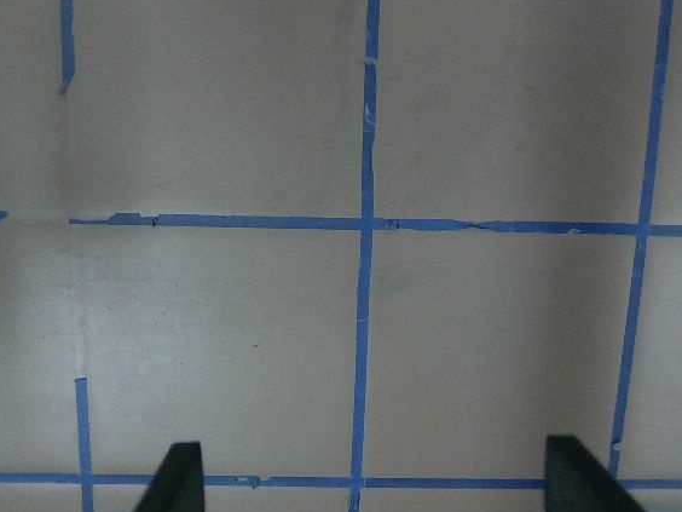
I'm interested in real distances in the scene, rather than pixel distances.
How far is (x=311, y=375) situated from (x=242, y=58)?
10.80 inches

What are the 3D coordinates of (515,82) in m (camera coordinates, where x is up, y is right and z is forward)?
(0.141, 0.143, 0.461)

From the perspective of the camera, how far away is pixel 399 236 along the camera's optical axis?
0.48m

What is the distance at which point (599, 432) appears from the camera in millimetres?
520

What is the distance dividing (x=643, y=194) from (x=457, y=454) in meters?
0.28

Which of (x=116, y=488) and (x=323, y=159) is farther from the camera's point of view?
(x=116, y=488)

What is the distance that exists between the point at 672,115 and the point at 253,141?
0.35 meters

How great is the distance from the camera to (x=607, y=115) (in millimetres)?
469

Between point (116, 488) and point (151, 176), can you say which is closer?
point (151, 176)

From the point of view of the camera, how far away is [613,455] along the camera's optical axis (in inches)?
20.67

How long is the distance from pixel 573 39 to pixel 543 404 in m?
0.32

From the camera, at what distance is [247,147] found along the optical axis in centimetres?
46.1

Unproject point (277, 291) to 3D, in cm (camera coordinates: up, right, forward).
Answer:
(-3.0, -5.5, 48.4)

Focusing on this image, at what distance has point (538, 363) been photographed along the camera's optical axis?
506 mm

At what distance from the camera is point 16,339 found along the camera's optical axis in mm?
481

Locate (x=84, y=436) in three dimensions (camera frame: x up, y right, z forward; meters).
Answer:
(-0.161, -0.230, 0.500)

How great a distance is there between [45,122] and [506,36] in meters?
0.38

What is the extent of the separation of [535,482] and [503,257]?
215 mm

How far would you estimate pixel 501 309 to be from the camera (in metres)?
0.49

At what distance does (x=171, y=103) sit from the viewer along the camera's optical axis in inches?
17.80

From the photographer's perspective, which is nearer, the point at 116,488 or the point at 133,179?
the point at 133,179
